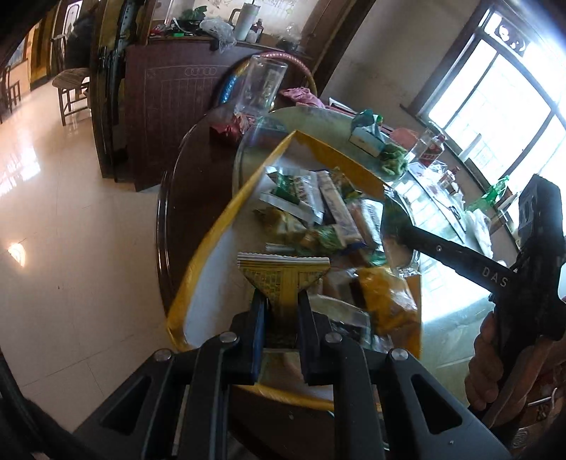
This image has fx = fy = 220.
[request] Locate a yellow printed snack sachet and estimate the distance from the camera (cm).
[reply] (283, 279), 10.0 cm
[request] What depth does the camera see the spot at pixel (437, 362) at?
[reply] In this image, the depth of the spot at pixel (437, 362) is roughly 25.8 cm.
